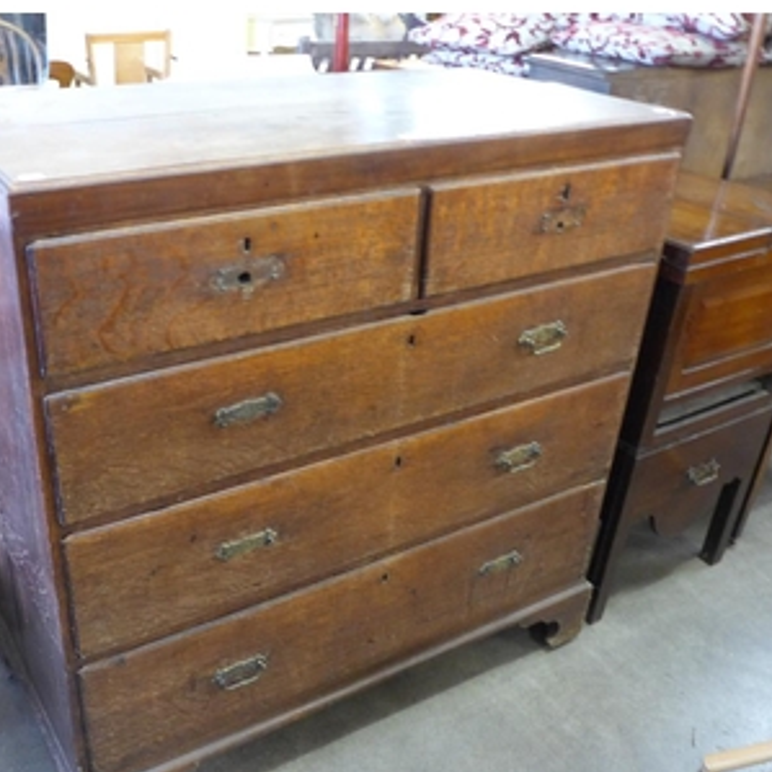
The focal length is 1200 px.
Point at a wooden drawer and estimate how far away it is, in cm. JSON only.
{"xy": [331, 391], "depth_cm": 171.7}
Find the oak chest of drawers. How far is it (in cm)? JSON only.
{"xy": [280, 383], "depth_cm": 166.1}
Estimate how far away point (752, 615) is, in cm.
250.7
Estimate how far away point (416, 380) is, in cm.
179.6
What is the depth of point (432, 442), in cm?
188.5
